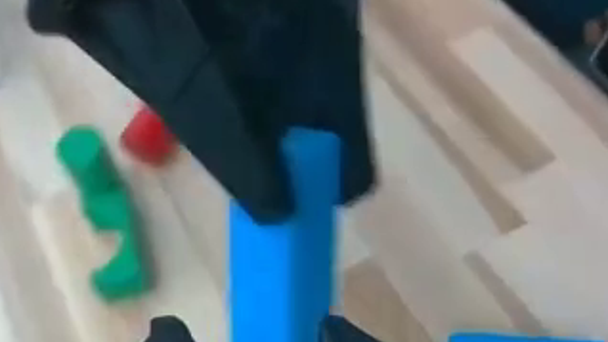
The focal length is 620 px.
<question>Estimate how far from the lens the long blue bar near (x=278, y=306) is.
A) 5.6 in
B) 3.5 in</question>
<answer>A) 5.6 in</answer>
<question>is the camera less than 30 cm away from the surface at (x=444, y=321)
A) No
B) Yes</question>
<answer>A) No</answer>
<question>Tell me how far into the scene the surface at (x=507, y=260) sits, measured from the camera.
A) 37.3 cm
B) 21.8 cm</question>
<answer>A) 37.3 cm</answer>
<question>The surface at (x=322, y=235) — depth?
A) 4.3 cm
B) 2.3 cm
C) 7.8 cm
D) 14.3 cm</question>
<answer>D) 14.3 cm</answer>
